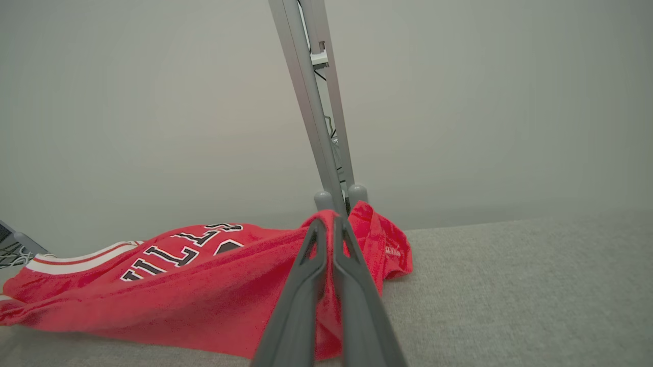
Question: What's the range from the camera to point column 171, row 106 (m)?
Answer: Roughly 0.457 m

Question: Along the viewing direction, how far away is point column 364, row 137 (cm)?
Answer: Roughly 44.8 cm

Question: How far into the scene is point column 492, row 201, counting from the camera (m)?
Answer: Roughly 0.486 m

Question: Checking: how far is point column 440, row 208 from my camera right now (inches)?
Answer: Roughly 20.2 in

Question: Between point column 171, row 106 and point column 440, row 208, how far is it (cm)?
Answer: Roughly 55.1 cm

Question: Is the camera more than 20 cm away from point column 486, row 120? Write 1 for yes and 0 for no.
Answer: 1

